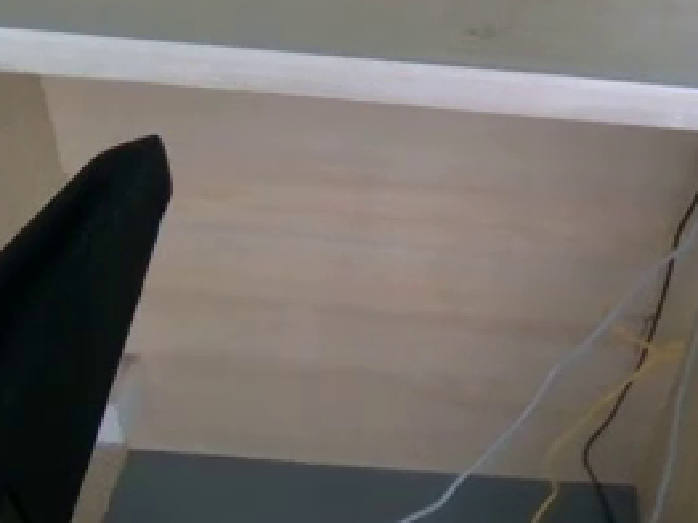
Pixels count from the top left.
- From the camera's point of view, which is nearer: the spot at pixel [508, 107] or the spot at pixel [444, 341]?
- The spot at pixel [508, 107]
- From the camera's point of view, which is nearer: the spot at pixel [378, 354] or the spot at pixel [139, 112]?
- The spot at pixel [139, 112]
- Between the spot at pixel [508, 107] and the spot at pixel [444, 341], how far is it?
- About 73.3 cm
- What's the range from the camera to the spot at pixel [423, 370]?
- About 105.0 cm
- I want to know how far the spot at pixel [423, 370] is from the spot at pixel [378, 354].
- About 5.9 cm
